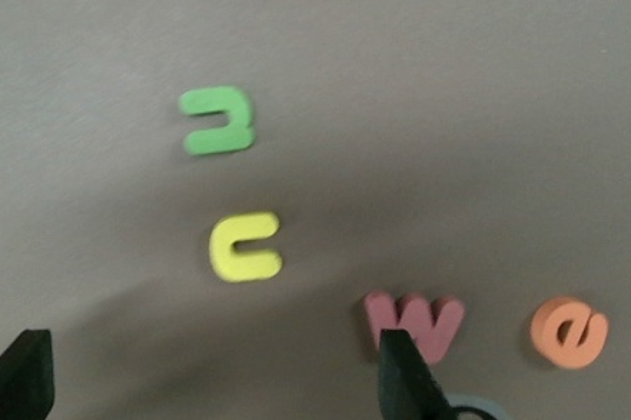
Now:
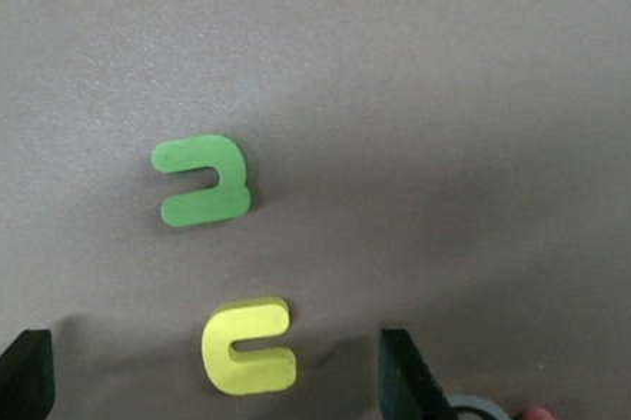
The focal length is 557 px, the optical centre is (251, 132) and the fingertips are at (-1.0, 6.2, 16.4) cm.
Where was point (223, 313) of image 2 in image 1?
[228, 220]
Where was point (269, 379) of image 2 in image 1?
[259, 270]
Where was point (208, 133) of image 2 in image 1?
[221, 86]
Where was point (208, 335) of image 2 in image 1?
[214, 236]
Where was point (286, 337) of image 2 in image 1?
[275, 240]
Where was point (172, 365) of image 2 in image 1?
[185, 260]
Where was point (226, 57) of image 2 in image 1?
[236, 31]
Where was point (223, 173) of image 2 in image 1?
[233, 116]
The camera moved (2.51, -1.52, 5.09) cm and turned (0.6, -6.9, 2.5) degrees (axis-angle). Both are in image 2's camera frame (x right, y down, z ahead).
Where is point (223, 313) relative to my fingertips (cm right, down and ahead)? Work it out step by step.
Match in image 1: (228, 220)
Lens distortion: small
Without the rotation = (228, 220) rotated by (-0.6, 6.9, -2.5) degrees = (299, 226)
Shift in y = 226 - 313 = -87 px
Pixels from centre = 226 - 132 = 94 px
Depth = (focal length * move down - pixels from centre * move ahead) / shift = (557 * (-1.52) - 94 * 5.09) / (-87) = (-846.64 - 478.46) / (-87) = -1325.1 / (-87) = 15.2 cm
Right of the camera = (x - centre x) * depth / focal length = (223 - 251) * 15.2 / 557 = -0.8 cm
Down from the camera = (y - centre y) * depth / focal length = (313 - 132) * 15.2 / 557 = 4.9 cm
Offset = (right, down, depth) - fingertips = (-0.8, 4.9, 15.2) - (-1.0, 6.2, 16.4) = (0.2, -1.3, -1.2) cm
Would closing now pinch that exact spot? maybe
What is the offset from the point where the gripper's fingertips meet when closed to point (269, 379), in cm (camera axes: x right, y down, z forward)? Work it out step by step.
Match in image 1: (259, 270)
Lens distortion: small
Without the rotation = (259, 270) rotated by (-0.6, 6.9, -2.5) degrees = (333, 276)
Shift in y = 276 - 379 = -103 px
Pixels from centre = 276 - 132 = 144 px
Depth = (focal length * move down - pixels from centre * move ahead) / shift = (557 * (-1.52) - 144 * 5.09) / (-103) = (-846.64 - 732.96) / (-103) = -1579.6 / (-103) = 15.3 cm
Right of the camera = (x - centre x) * depth / focal length = (269 - 251) * 15.3 / 557 = 0.5 cm
Down from the camera = (y - centre y) * depth / focal length = (379 - 132) * 15.3 / 557 = 6.8 cm
Offset = (right, down, depth) - fingertips = (0.5, 6.8, 15.3) - (-1.0, 6.2, 16.4) = (1.5, 0.6, -1.1) cm
Would closing now pinch that exact spot? yes
